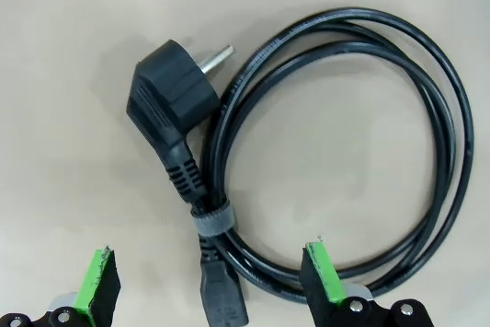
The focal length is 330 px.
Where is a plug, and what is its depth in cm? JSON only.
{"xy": [173, 96], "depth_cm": 13.1}
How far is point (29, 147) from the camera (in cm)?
16.9
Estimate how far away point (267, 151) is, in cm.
16.7
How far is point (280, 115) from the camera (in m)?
0.163
